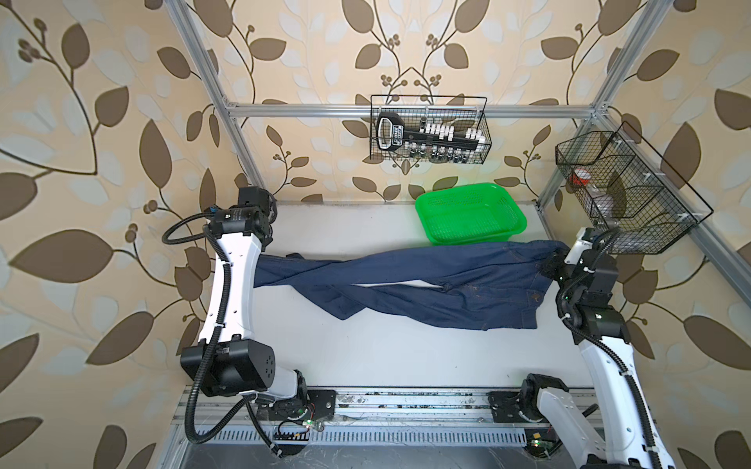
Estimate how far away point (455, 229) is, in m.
1.14
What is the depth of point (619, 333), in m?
0.49
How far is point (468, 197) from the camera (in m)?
1.19
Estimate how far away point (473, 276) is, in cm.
86.5
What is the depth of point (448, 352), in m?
0.86
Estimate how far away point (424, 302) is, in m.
0.91
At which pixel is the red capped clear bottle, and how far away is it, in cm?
(602, 203), 81.5 cm
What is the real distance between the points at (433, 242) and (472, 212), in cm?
30.1
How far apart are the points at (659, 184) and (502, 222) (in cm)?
50.5
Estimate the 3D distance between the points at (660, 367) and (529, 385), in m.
0.36
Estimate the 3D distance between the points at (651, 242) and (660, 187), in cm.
14.3
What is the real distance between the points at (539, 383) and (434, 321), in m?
0.31
